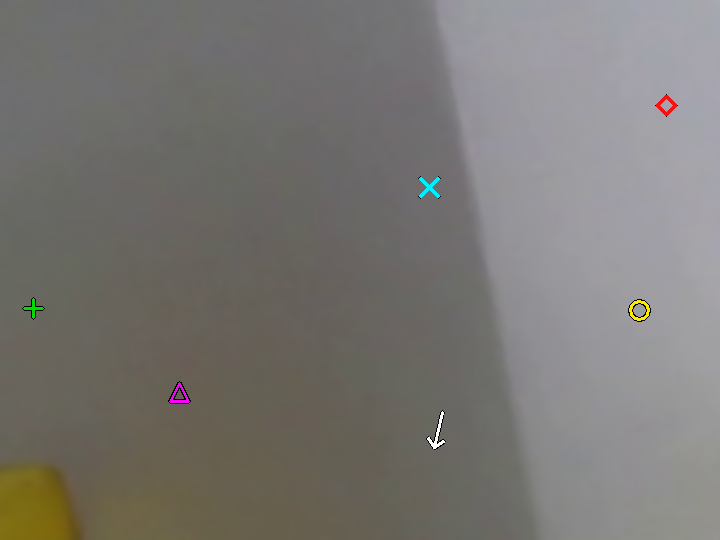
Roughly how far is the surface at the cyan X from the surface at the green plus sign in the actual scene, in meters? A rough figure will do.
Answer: 0.04 m.
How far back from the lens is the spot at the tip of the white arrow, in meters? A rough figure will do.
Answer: 0.08 m.
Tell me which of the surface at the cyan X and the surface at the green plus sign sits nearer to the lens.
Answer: The surface at the cyan X.
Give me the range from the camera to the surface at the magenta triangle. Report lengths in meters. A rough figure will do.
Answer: 0.09 m.
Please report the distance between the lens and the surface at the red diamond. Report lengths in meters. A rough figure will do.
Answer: 0.08 m.
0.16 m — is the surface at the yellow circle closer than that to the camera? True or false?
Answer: True.
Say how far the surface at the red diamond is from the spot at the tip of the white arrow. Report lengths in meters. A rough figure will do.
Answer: 0.03 m.
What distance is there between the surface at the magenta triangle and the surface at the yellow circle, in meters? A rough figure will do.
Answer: 0.04 m.
